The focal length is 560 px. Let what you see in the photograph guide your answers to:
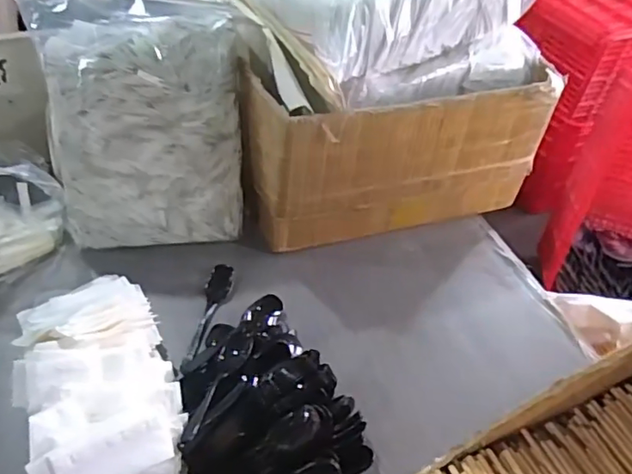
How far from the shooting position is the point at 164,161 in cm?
70.2

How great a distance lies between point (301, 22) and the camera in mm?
689

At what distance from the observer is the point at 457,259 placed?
79.9 cm

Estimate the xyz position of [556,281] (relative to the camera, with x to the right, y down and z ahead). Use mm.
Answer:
(626, 122, 1487)

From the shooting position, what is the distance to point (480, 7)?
725 mm

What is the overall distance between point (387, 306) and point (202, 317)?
0.778ft

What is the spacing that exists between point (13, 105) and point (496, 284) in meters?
0.724

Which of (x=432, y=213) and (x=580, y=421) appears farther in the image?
(x=432, y=213)

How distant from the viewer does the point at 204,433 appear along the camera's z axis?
519mm

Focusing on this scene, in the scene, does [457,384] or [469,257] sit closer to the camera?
[457,384]

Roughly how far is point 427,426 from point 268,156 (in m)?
0.367

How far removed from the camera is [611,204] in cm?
164.8

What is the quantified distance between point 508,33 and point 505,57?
0.095ft

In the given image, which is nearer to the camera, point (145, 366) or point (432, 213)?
point (145, 366)

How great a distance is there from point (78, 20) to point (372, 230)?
461 mm

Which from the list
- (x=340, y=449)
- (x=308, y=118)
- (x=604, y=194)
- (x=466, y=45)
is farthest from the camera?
(x=604, y=194)

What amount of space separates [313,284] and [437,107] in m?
0.269

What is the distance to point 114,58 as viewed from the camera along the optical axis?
0.660 meters

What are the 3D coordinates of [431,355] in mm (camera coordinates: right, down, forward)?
(140, 147, 681)

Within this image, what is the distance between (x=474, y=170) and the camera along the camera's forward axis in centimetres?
79.7

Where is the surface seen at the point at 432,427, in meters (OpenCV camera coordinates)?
(0.128, 0.211, 0.607)

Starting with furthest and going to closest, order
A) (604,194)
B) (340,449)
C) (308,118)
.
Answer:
(604,194)
(308,118)
(340,449)

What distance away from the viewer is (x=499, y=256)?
806 mm
